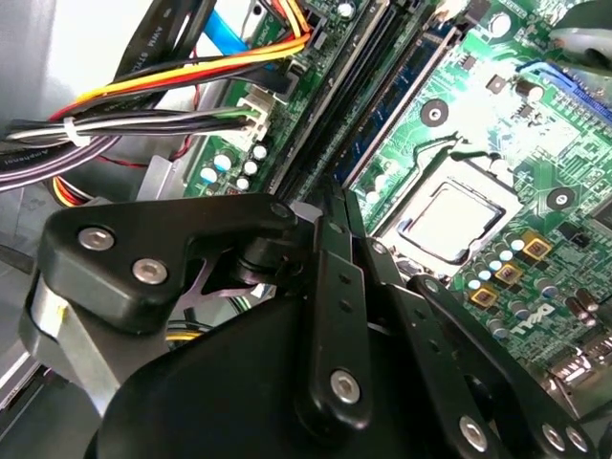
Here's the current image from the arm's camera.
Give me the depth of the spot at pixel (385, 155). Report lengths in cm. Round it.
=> 17 cm
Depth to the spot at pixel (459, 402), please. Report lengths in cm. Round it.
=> 7 cm
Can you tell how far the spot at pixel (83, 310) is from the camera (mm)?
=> 69 mm
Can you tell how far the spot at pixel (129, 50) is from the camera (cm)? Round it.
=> 11 cm
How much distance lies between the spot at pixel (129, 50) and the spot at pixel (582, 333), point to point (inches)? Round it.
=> 10 in
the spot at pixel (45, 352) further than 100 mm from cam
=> no
